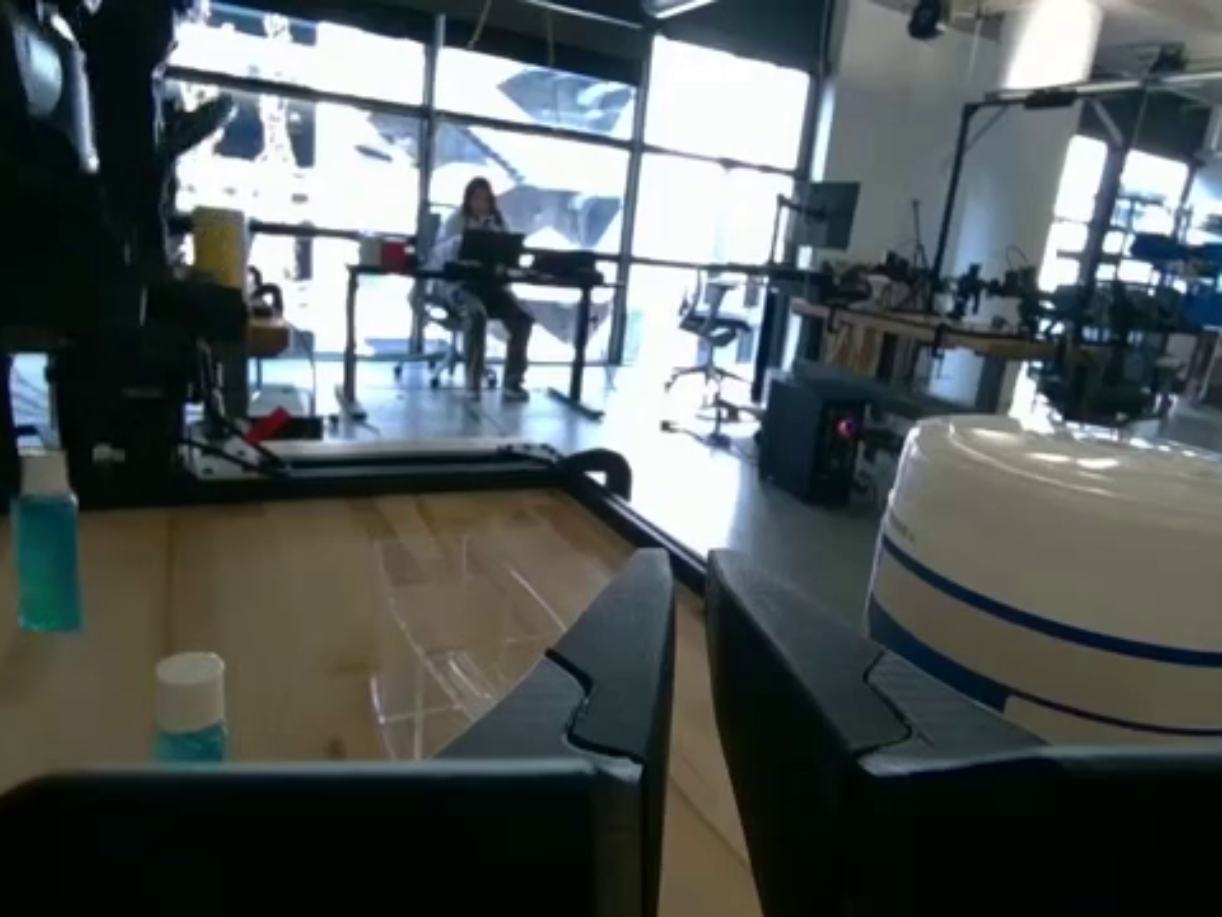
The object referred to as the small blue mouthwash bottle @ (44, 508) is roughly 3.5 inches long.
The camera's distance to the small blue mouthwash bottle @ (44, 508) comes out to 15.4 inches.
